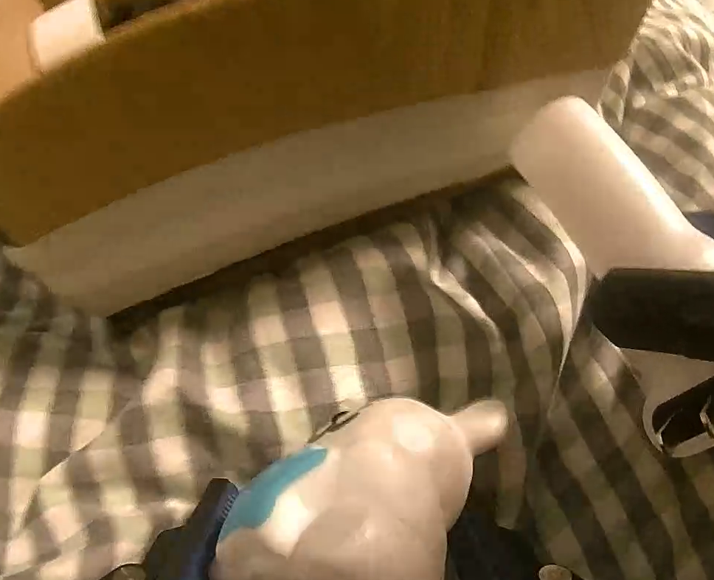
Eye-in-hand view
The point at (652, 82) is how far from the camera (mm)? Answer in a sentence.
=> From the viewpoint of this photo, the point at (652, 82) is 176 mm away.
The point at (425, 273) is how far from the camera (mm)? Answer in a sentence.
=> From the viewpoint of this photo, the point at (425, 273) is 153 mm away.
The point at (469, 262) is how far from the camera (mm)? Answer in a sentence.
=> From the viewpoint of this photo, the point at (469, 262) is 161 mm away.
